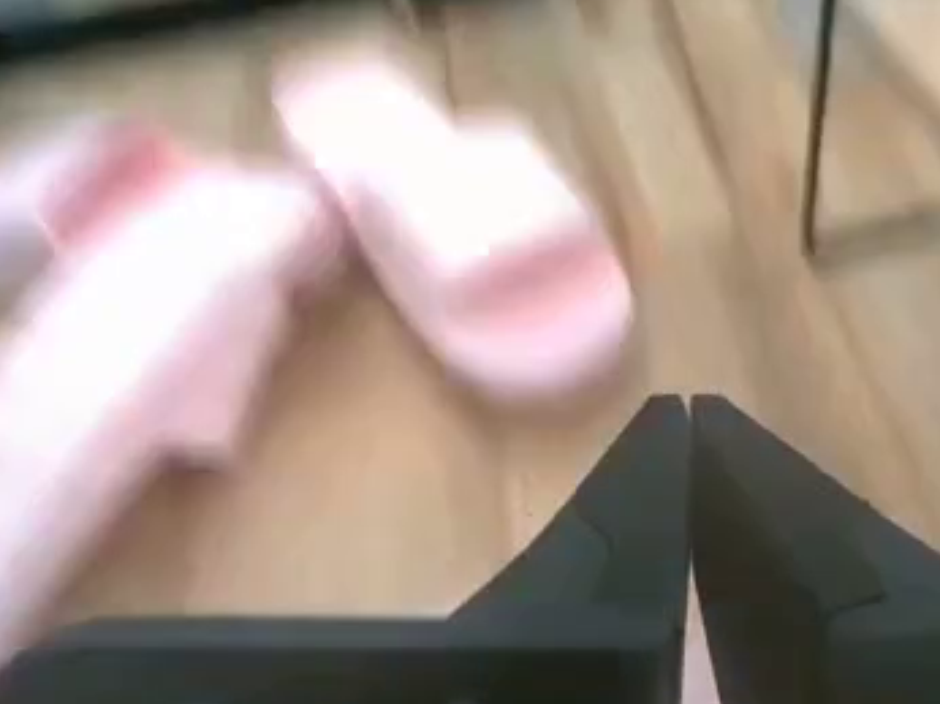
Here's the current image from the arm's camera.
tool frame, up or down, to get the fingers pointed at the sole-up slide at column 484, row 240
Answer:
Move down.
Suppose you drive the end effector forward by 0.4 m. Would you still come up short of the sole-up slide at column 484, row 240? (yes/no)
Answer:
no
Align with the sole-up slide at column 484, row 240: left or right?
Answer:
I'm going with left.
